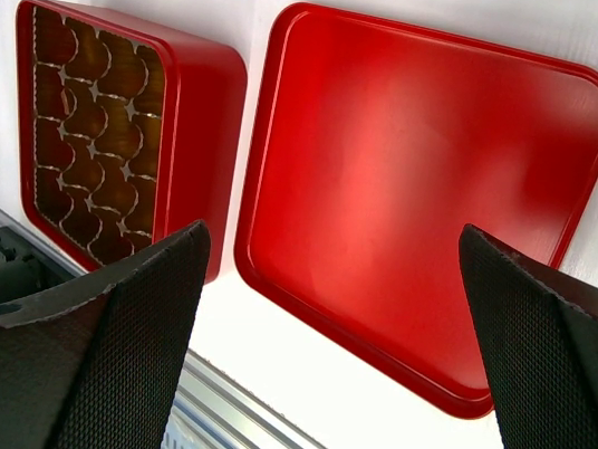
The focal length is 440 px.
Starting from the centre of the picture, which direction leads away from the red lid near (402, 134), right or left?
Answer:
left
If you stood opposite the camera facing the lens, which side is the red lid near (402, 134) on, right or left?
Answer:
left
If you swept your gaze across the photo from one side edge to the other, which edge, right or left, should you start from to reach the red box near (132, 101) as late as possible?
Answer:
right
